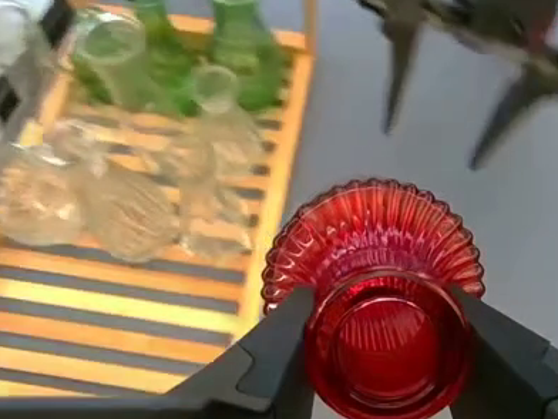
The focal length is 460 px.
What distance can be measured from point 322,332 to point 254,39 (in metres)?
0.36

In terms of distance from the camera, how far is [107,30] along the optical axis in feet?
1.15

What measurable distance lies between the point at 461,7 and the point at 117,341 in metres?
0.36

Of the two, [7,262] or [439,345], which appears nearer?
[439,345]

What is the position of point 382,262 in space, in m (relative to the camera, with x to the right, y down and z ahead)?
(0.023, 0.012, 0.100)

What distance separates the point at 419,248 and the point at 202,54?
17.04 inches

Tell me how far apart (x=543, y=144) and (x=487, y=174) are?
0.07 m

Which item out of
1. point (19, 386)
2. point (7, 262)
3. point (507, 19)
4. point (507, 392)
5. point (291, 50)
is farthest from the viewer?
point (291, 50)

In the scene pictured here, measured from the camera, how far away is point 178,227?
421 mm

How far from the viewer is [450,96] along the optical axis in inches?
18.93

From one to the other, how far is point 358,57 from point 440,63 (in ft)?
0.30

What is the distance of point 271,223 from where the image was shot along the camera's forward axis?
16.03 inches

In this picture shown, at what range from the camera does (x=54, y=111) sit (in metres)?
0.47

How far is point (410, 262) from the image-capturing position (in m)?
0.10

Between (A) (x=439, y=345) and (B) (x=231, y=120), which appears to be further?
(B) (x=231, y=120)

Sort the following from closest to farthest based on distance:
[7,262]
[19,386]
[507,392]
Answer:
[507,392], [19,386], [7,262]

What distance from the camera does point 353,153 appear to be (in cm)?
45.4

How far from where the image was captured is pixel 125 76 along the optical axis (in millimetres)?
372

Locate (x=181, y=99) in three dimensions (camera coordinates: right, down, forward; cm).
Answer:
(-9.4, -10.8, 46.9)

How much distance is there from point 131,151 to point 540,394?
45.0 cm

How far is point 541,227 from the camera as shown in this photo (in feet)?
1.35

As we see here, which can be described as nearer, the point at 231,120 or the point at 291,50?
the point at 231,120

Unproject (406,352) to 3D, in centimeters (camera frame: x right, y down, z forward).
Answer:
(2.4, 2.7, 8.5)
